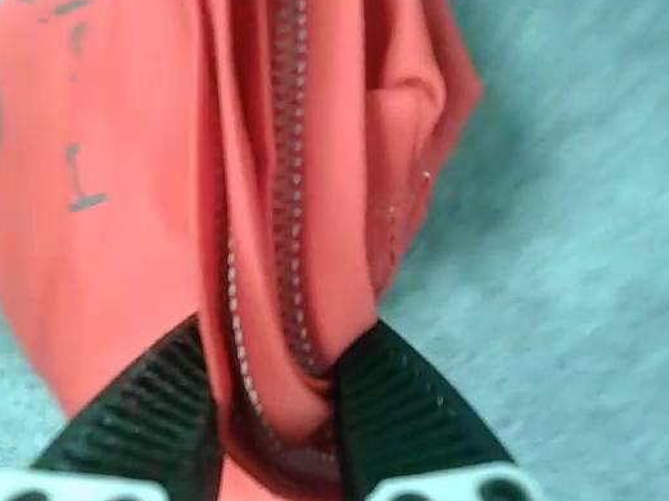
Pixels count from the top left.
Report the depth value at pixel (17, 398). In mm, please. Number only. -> 229
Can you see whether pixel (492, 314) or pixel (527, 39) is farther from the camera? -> pixel (492, 314)
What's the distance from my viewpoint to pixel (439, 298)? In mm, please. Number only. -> 199
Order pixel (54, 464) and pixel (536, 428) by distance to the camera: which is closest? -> pixel (54, 464)
